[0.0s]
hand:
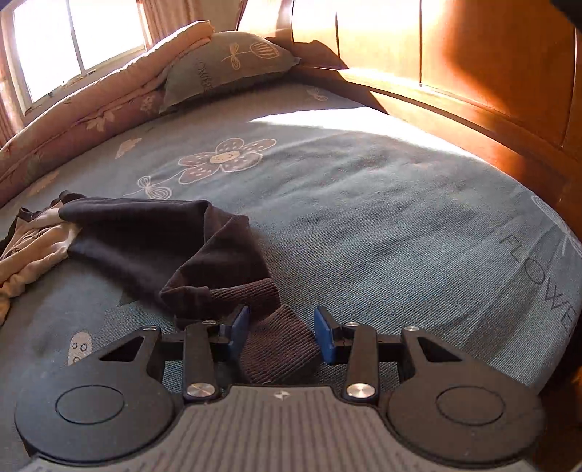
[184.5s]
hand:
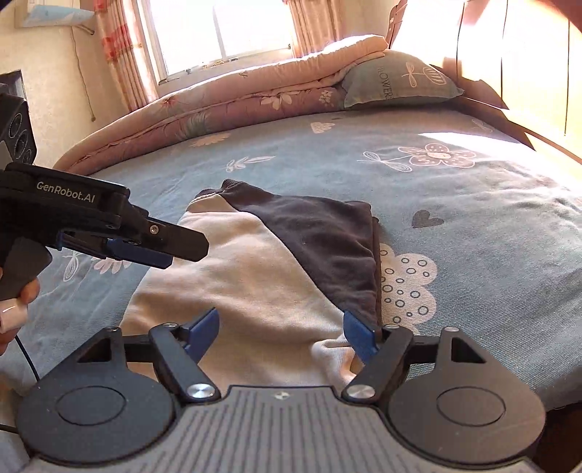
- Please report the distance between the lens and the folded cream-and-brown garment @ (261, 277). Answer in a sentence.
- The folded cream-and-brown garment @ (261, 277) appears at a camera distance of 8.7 in.
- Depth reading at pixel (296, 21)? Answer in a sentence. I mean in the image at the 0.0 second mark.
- The depth of pixel (296, 21) is 22.6 in.
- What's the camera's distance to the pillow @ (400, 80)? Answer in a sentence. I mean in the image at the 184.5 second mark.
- The distance between the lens and the pillow @ (400, 80) is 28.0 in.
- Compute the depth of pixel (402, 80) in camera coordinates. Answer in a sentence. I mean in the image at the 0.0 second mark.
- The z-distance from the camera to pixel (402, 80) is 13.7 in.
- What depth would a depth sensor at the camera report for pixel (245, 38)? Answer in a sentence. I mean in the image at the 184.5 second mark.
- The scene depth at pixel (245, 38) is 78.6 in.
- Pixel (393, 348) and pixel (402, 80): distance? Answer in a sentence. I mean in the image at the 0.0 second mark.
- The Euclidean distance from pixel (393, 348) to pixel (402, 80) measures 17.2 in.
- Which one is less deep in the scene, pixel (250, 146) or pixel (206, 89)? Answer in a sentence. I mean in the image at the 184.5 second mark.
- Looking at pixel (250, 146) and pixel (206, 89), the camera sits closer to pixel (250, 146).
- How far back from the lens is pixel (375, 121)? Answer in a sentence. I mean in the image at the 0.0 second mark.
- Looking through the camera, pixel (375, 121) is about 15.9 in away.
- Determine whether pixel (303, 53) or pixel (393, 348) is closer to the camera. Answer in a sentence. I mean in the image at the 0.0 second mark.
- Depth-wise, of pixel (303, 53) and pixel (393, 348), the nearer is pixel (393, 348).
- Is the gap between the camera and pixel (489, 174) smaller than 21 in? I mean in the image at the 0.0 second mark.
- yes
